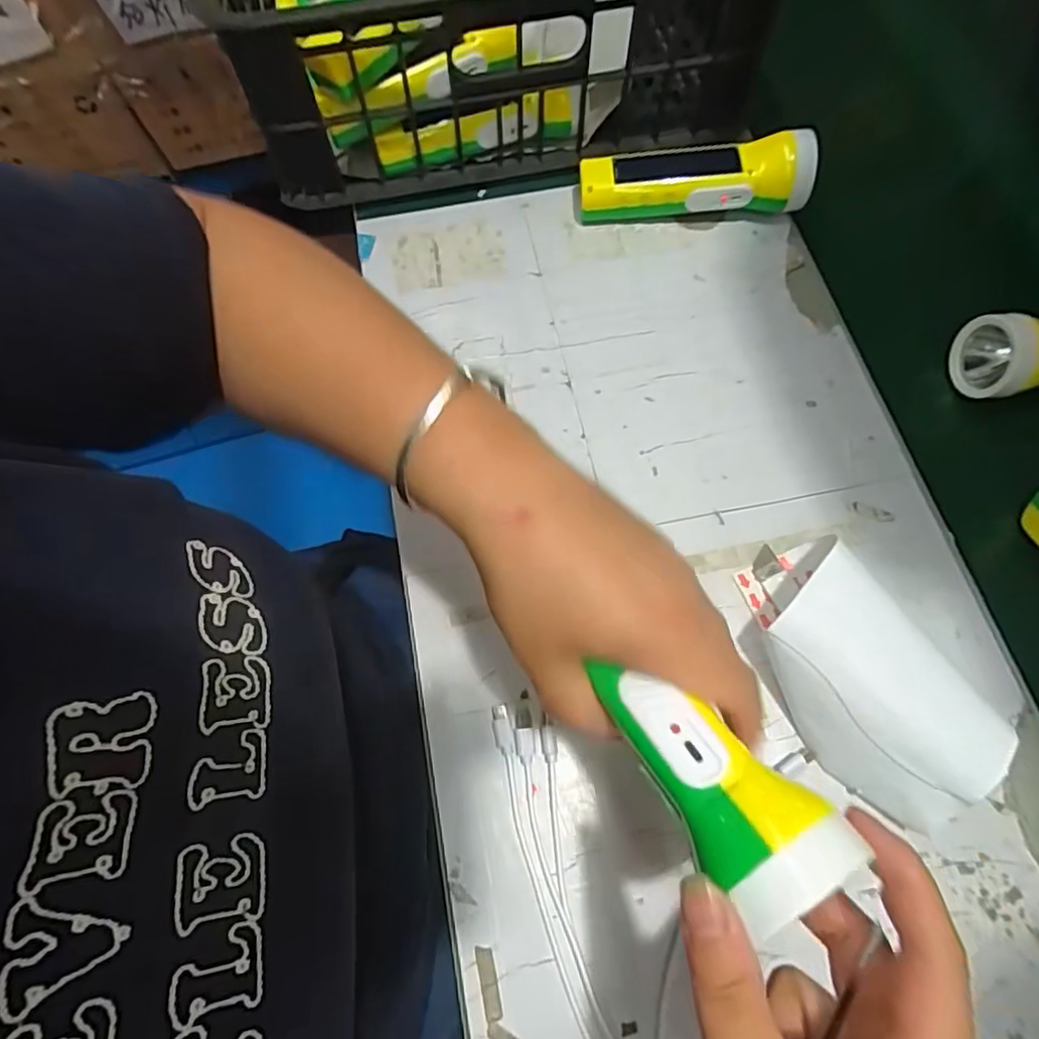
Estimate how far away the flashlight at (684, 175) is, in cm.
44.5
